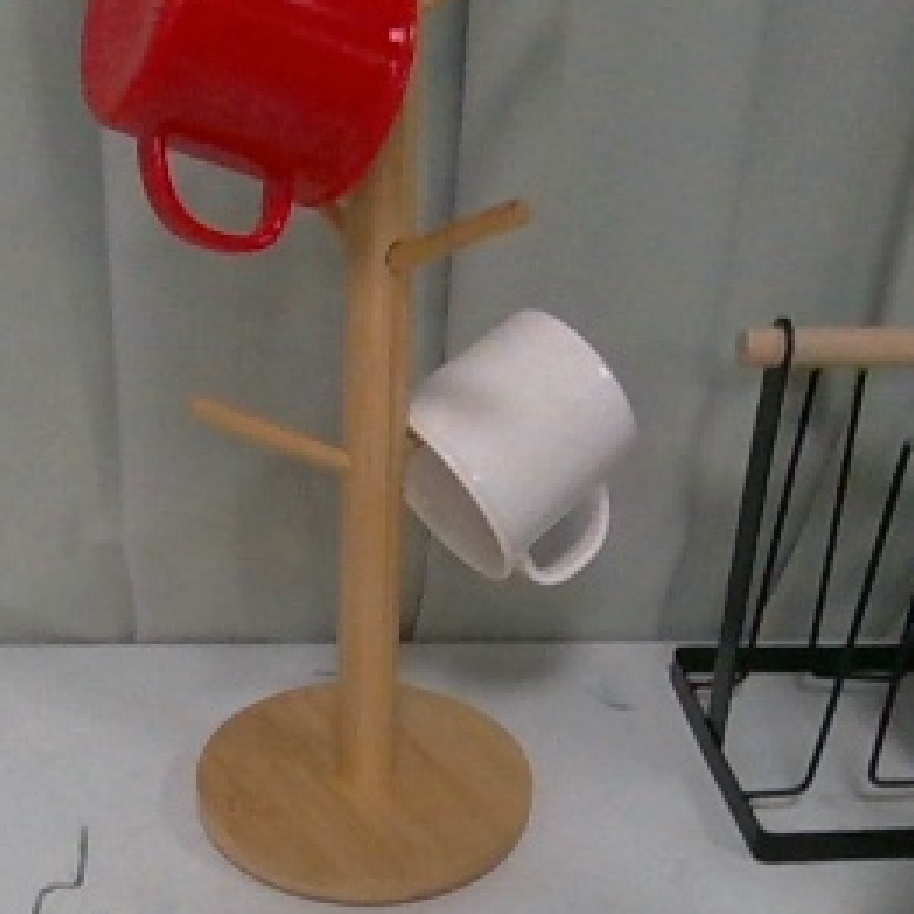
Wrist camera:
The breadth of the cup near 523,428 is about 8.0 centimeters.
